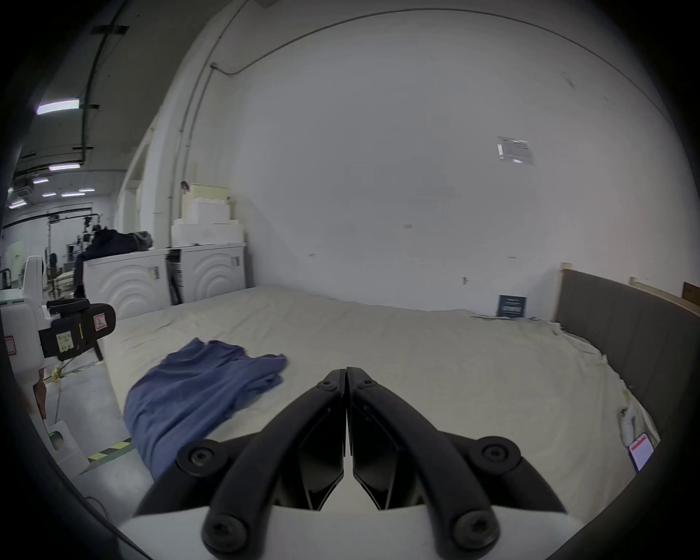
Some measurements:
The distance from the camera to point (x=217, y=166) is 1.7 m.
As for point (x=266, y=257) and point (x=197, y=333), the farther away is point (x=266, y=257).
Relative to the camera, point (x=462, y=391) sits at a depth of 0.4 m.
From the viewpoint of this photo, point (x=185, y=323) is 0.7 m away.
The camera is separated from point (x=389, y=303) by 1.2 m.
From the viewpoint of this photo, point (x=263, y=233) is 1.6 m away.
